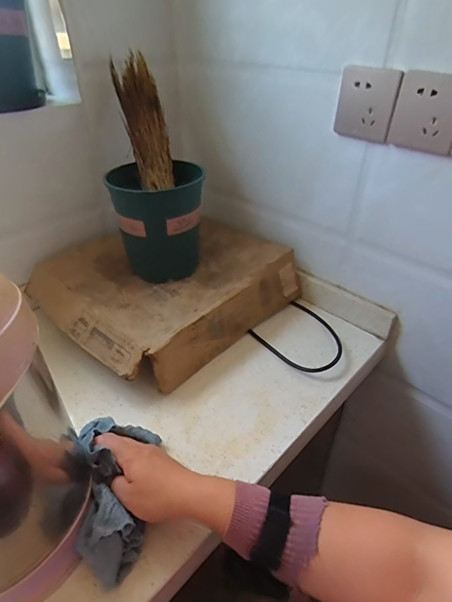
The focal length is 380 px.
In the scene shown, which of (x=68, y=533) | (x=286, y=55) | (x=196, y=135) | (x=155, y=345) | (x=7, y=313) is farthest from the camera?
(x=196, y=135)

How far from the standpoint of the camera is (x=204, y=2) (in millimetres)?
637

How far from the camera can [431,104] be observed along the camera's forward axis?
1.528 feet

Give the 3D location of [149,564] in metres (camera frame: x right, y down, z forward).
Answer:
(-0.080, 0.276, 0.394)

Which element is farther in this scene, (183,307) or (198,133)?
(198,133)

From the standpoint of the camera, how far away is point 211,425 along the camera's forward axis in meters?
0.527

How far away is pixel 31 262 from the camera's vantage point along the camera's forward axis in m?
0.688

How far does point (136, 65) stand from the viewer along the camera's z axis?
0.633 meters

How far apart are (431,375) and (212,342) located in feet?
1.234

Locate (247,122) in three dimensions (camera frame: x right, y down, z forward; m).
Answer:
(0.038, -0.324, 0.682)

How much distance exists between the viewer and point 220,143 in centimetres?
76.8

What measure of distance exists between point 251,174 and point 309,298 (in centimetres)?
26.9

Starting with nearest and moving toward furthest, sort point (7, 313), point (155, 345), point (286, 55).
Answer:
point (7, 313) → point (155, 345) → point (286, 55)

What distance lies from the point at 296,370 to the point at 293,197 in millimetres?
311

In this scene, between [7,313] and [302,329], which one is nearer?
[7,313]

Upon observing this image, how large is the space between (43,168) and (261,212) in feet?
1.340

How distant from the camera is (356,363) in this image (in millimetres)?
617

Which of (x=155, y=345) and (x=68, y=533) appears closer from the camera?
(x=68, y=533)

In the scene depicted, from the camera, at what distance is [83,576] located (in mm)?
382

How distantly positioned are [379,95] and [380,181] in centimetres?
11.6

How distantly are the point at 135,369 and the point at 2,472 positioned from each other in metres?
0.222

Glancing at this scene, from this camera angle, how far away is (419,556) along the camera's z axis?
31.5 centimetres

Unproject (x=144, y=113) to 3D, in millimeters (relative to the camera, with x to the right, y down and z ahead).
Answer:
(-137, -314, 629)
